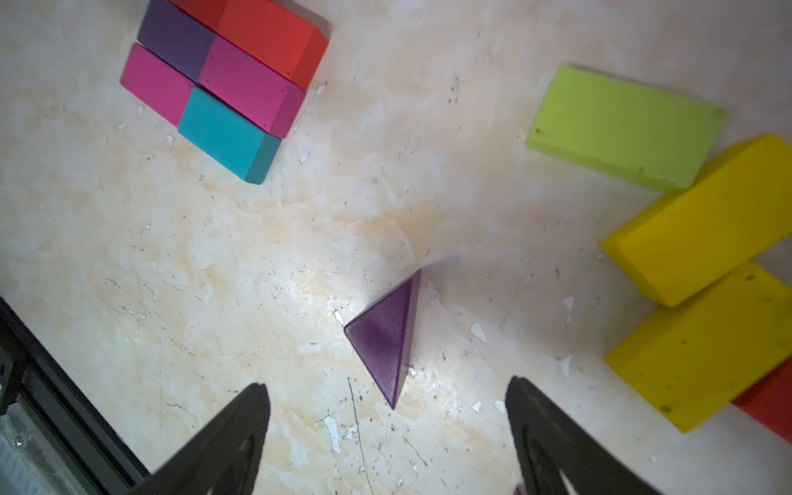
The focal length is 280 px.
[request] How far does the green block @ x=639, y=133 sit to either side of the jaws? In cm, please.
[reply] 9.9 centimetres to the right to line up with the green block @ x=639, y=133.
[request] How far apart sideways are the gripper tips and the red block @ x=287, y=43, and in what direction? In cm, please.
[reply] Estimate: 5.5 centimetres to the left.
[request] please estimate depth for the green block @ x=639, y=133
In cm, please.
[reply] Roughly 10.9 centimetres.
[request] If the end effector travels 5.7 centimetres straight along where it's pointed, does it stop short of the red block @ x=287, y=43?
[reply] yep
[request] Left/right offset of the purple triangle @ x=378, y=332 with respect to the end effector? In cm, please.
[reply] Around 0.5 centimetres to the left.
[request] Along the approach vector, what's the offset from the TCP to the purple triangle @ x=378, y=332? In cm, please.
[reply] Still 3.3 centimetres.
